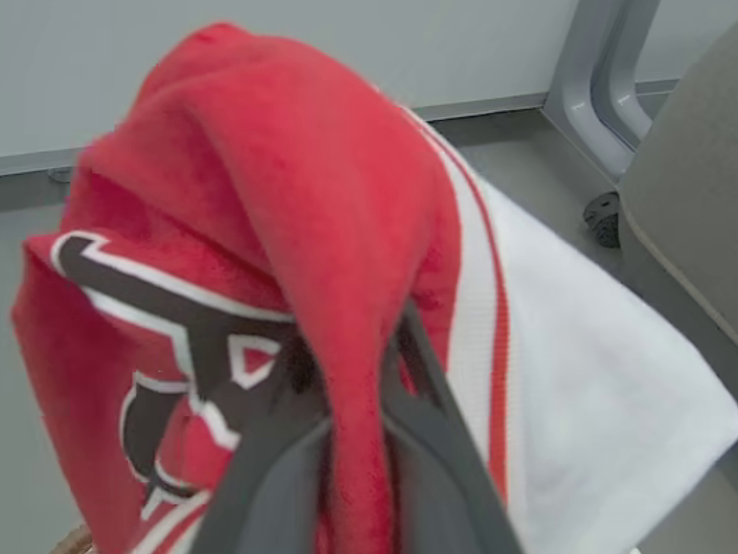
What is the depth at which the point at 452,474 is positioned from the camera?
72mm

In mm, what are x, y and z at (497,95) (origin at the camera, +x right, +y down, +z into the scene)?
(150, -211, 788)

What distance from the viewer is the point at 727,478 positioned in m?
0.570

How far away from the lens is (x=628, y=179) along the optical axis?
61.2cm

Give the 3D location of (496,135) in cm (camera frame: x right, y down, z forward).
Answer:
(16.3, -18.1, 86.7)

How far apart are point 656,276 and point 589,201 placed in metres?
0.226

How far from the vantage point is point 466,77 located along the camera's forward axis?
748 millimetres

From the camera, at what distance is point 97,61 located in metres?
0.572

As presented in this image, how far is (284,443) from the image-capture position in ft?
0.250

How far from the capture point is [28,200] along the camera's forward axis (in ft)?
2.229

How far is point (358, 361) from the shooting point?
0.082 metres

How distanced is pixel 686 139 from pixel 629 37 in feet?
0.993

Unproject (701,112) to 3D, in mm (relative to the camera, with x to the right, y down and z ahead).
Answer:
(254, -126, 523)

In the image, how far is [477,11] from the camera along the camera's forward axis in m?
0.692

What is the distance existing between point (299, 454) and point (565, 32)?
776mm
